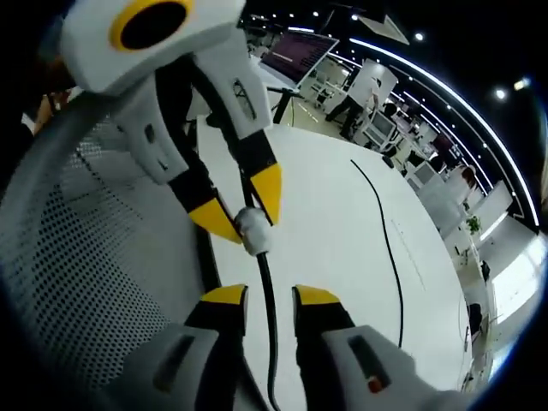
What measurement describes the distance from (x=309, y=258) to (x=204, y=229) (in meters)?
0.19

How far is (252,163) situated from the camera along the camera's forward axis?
98mm

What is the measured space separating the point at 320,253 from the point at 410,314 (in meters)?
0.33

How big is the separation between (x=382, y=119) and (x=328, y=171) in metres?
2.65

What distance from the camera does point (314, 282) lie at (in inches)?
11.32

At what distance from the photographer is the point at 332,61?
4096 millimetres

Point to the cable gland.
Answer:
[250, 229]

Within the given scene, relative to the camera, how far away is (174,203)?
10.95 inches

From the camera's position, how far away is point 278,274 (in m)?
0.28

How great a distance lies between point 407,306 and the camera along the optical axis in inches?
12.68

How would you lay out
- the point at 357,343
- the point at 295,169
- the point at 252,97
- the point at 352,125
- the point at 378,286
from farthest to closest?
the point at 352,125 → the point at 295,169 → the point at 378,286 → the point at 252,97 → the point at 357,343

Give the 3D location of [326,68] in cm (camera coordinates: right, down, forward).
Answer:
(161.0, -428.4, 416.2)

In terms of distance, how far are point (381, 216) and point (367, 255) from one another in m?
0.21

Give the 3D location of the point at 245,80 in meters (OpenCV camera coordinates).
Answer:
(-0.014, -0.064, 0.074)

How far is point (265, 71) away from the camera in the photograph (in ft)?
1.90

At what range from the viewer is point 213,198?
98 mm

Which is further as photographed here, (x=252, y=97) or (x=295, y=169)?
(x=295, y=169)

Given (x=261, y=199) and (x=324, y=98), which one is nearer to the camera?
(x=261, y=199)
